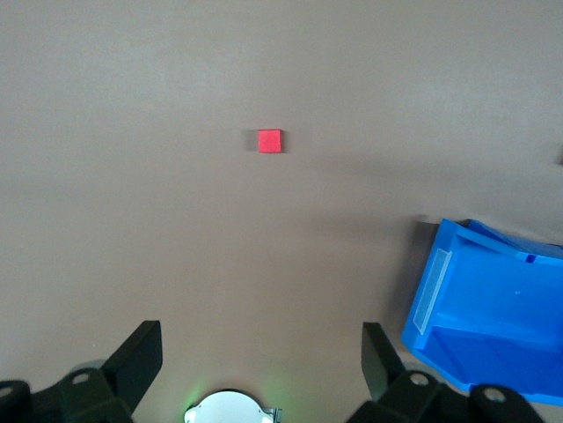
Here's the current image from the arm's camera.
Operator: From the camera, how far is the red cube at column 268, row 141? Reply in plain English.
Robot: Judging by eye, the red cube at column 268, row 141 is 540 mm from the camera.
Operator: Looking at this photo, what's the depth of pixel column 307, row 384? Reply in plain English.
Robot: Pixel column 307, row 384 appears at a camera distance of 698 mm.
